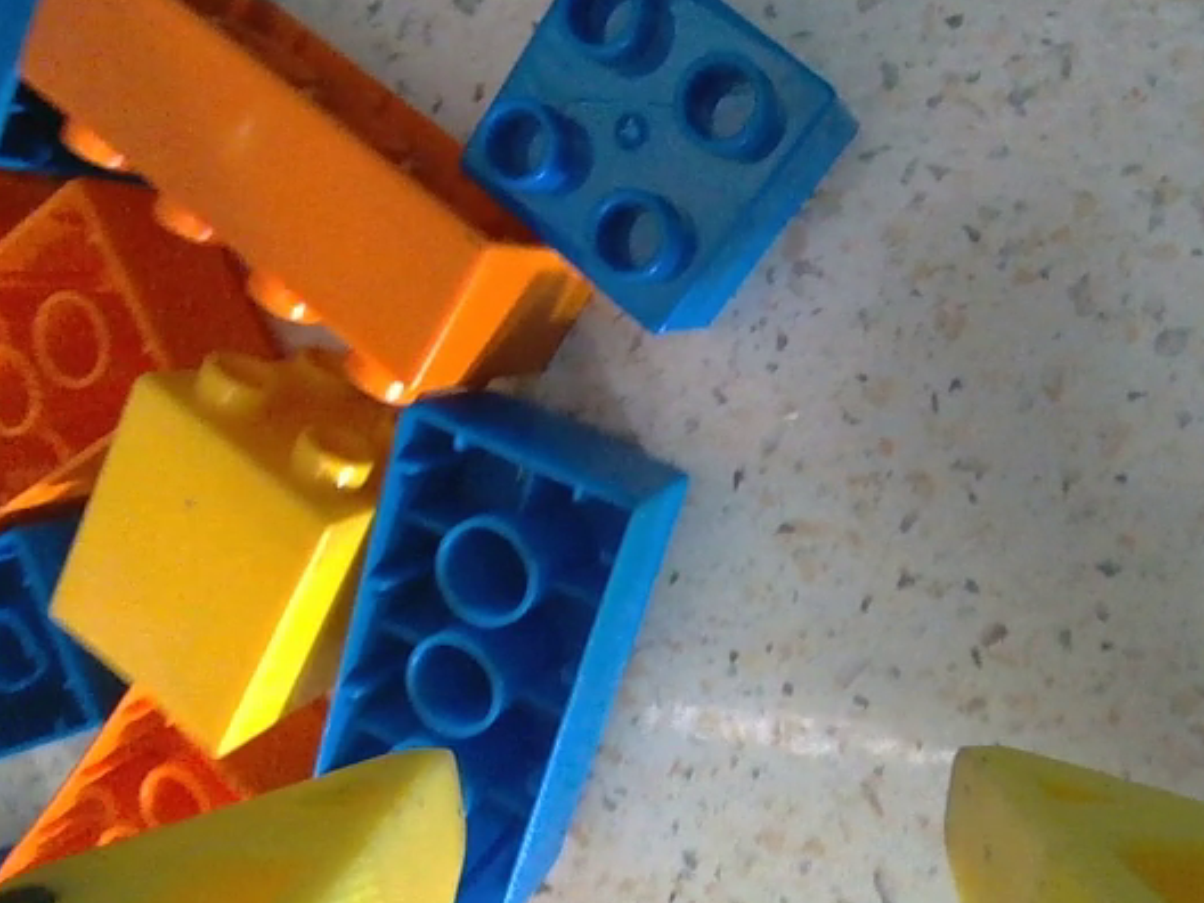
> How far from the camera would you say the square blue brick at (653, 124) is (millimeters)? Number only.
94
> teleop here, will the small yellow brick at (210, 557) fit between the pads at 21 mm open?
No.
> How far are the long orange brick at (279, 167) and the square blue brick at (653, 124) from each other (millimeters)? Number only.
40
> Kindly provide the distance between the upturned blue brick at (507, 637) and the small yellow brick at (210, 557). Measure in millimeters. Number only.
37
